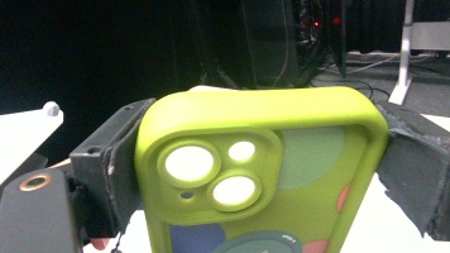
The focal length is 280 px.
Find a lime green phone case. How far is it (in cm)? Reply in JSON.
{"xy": [257, 160], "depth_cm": 7.8}
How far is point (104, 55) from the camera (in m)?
1.182
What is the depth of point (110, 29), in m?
1.192
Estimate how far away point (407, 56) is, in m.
1.530
